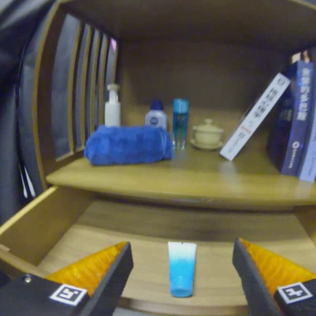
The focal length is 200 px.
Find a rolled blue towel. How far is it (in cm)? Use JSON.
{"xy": [127, 144], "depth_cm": 37.2}
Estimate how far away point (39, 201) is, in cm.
25.5
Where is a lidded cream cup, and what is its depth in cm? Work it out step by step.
Location: (208, 133)
Edges: (193, 133), (223, 136)
Size in pixels = √((223 − 193)² + (136 − 133)²) = 30 px
True size ≈ 8.2 cm
Depth = focal length × true size / size in pixels = 200 × 8.2 / 30 = 54.7 cm
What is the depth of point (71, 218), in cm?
34.1
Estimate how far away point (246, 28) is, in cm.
34.7
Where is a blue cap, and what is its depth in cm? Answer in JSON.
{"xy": [157, 105], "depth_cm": 53.5}
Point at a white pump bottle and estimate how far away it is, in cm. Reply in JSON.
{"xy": [112, 106], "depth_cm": 49.2}
